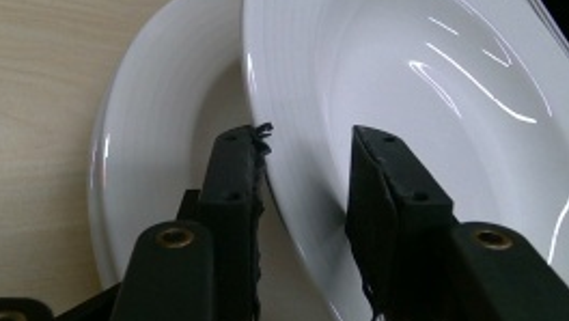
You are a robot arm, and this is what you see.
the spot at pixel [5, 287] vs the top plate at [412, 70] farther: the top plate at [412, 70]
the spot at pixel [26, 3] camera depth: 18.2 centimetres
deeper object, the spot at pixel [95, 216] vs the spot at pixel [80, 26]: the spot at pixel [80, 26]
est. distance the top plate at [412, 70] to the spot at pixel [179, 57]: 9.8 centimetres
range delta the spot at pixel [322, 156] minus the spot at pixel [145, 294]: 4.8 centimetres
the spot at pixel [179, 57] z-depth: 16.2 centimetres
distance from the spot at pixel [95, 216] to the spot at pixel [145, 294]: 7.4 centimetres
